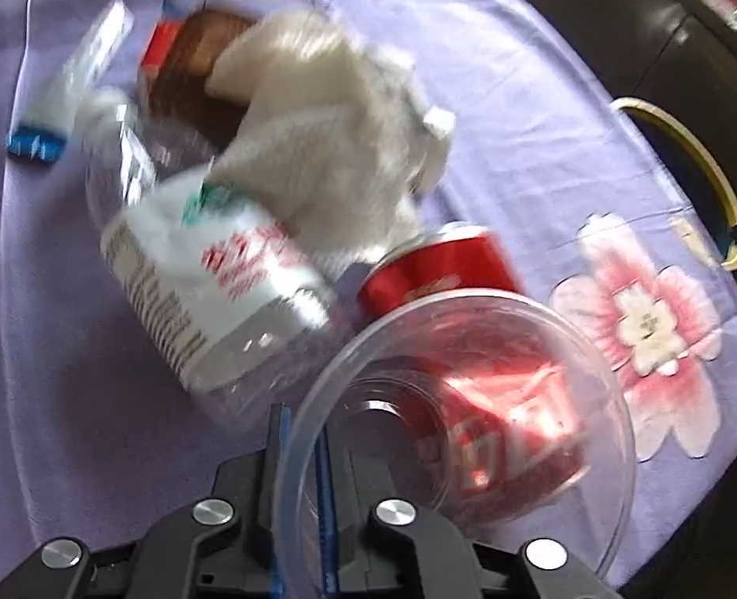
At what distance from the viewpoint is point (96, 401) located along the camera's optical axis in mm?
183

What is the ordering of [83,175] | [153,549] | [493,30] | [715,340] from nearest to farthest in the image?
[153,549]
[83,175]
[715,340]
[493,30]

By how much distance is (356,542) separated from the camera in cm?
7.4

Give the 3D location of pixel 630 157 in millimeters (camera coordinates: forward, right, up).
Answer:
(356, 226, 118)

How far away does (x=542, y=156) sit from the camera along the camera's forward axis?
1.052 feet

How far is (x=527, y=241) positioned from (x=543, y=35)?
26.5cm

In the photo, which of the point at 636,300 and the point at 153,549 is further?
the point at 636,300

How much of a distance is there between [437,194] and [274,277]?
14.9 cm

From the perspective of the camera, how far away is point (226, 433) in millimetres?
193

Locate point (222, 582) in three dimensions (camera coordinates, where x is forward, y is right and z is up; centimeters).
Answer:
(6.2, -2.1, -4.4)

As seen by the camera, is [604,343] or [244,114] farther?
[604,343]

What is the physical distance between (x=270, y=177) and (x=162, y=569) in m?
0.151

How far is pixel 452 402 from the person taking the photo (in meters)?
0.151

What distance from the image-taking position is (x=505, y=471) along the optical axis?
149 mm

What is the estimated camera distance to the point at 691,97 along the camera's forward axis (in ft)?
2.175

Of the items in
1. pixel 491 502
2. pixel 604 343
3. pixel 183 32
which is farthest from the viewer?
pixel 604 343

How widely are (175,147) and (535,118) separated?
271 millimetres

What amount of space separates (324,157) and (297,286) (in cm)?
5.5

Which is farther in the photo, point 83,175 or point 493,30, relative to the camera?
point 493,30

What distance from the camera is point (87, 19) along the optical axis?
27.8 centimetres

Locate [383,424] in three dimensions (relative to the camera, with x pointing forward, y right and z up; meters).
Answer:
(0.191, 0.007, -0.050)

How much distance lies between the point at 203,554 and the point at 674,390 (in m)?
0.301

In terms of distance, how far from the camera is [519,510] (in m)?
0.155
